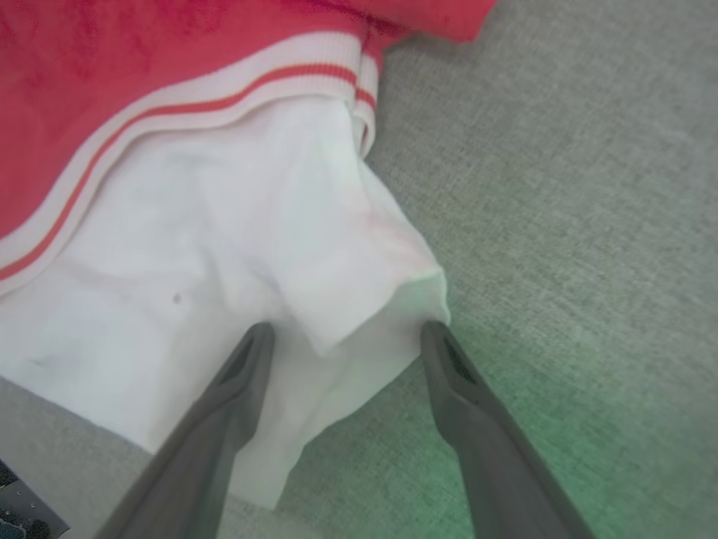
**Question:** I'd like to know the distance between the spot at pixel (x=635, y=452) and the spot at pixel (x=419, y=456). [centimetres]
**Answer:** 5.2 cm or so.

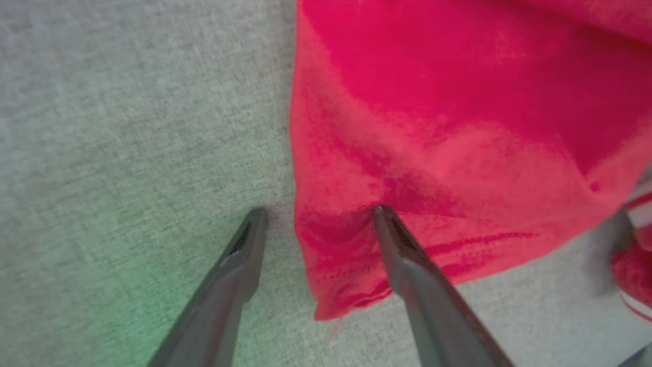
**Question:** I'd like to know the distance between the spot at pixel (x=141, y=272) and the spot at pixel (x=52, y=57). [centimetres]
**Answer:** 7.2 cm or so.

